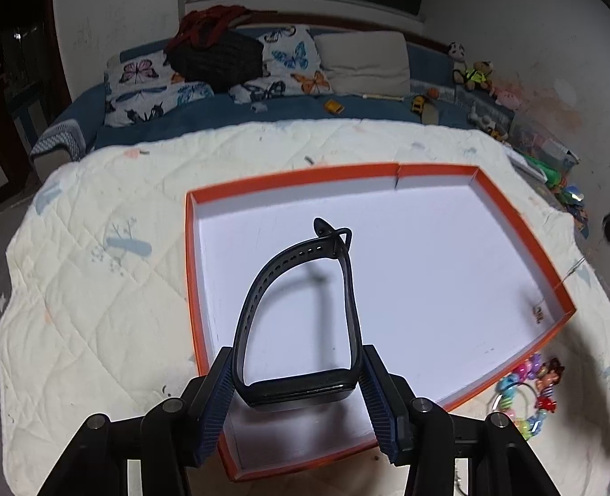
**Question:** Locate a quilt and estimate the distance from the camera (inches). Write "not visible" for anything that's not in the picture.
**Answer:** (88, 291), 6 inches

**Question:** Which is the more faraway one, the spot at (315, 337) or the spot at (98, 104)?
**Answer:** the spot at (98, 104)

**Question:** Find the tray. Give the pixel, then the depth in inches. Write "not visible" for anything that's not in the picture.
**Answer:** (200, 282), 7 inches

**Question:** Does the camera see the spot at (317, 266) at a greater distance than the spot at (131, 94)?
**Answer:** no

**Question:** At which pixel can you see the sofa, and how far away, in inches? Write "not visible" for anything that's not in the picture.
**Answer:** (253, 110), 42 inches

